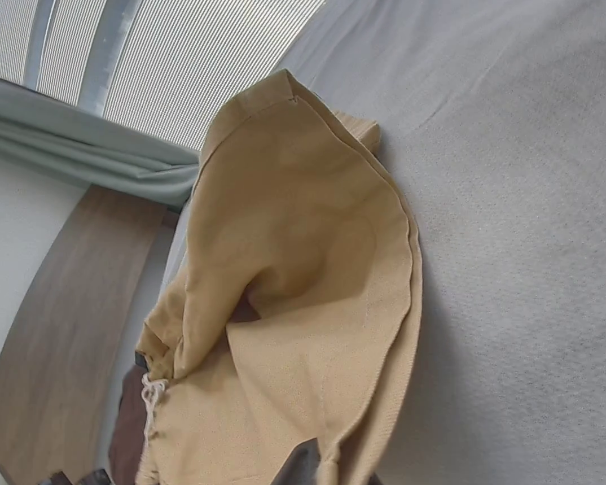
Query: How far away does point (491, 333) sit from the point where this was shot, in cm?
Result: ~7.9cm.
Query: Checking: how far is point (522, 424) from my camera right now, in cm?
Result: ~5.8cm.
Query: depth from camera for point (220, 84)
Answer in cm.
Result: ~110.9cm.
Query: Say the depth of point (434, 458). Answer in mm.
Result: ~74mm.
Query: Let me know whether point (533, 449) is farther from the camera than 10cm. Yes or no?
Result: No.
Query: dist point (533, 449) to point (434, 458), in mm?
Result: ~33mm.
